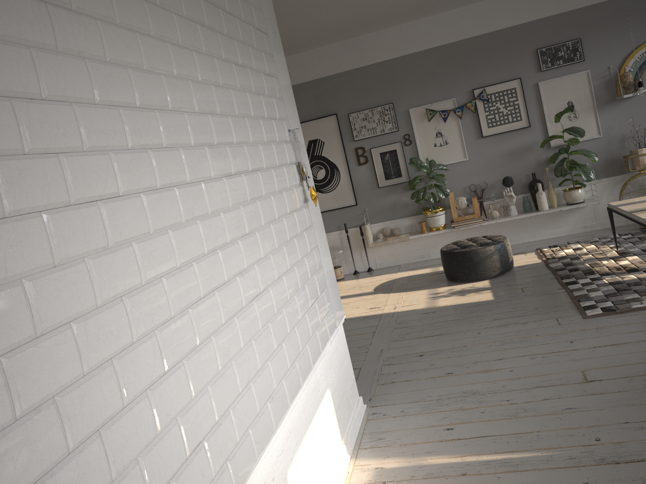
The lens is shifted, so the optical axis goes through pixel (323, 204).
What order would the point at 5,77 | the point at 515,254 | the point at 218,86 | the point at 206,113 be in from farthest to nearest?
the point at 515,254 > the point at 218,86 > the point at 206,113 > the point at 5,77

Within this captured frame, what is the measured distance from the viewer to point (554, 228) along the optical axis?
6885mm

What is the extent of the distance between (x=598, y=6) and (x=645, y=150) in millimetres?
1759

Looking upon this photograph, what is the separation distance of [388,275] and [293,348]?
4.55 m

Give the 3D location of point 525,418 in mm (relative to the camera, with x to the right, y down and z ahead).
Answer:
(1047, 1114, 2891)

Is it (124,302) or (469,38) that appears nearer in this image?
(124,302)

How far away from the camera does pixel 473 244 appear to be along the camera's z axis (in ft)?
19.1

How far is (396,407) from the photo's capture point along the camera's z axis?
3.35 meters

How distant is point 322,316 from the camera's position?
2939mm

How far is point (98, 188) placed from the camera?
1348mm

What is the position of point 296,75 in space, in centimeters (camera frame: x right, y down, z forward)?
(-35, -170, 737)

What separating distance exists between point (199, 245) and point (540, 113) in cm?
596

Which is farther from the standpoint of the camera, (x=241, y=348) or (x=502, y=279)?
(x=502, y=279)

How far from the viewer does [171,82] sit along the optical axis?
1.82 metres

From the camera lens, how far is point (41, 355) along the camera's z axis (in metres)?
1.08

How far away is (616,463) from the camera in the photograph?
238 centimetres

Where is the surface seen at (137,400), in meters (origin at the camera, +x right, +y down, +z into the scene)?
(-0.44, 0.47, 1.33)

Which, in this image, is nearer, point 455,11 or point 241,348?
point 241,348

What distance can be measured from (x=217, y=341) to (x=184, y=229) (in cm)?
37

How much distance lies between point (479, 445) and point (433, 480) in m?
0.34

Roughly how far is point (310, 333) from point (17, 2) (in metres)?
1.93

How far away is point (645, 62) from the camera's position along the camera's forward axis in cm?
641

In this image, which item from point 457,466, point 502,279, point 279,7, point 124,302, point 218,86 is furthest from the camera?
point 502,279
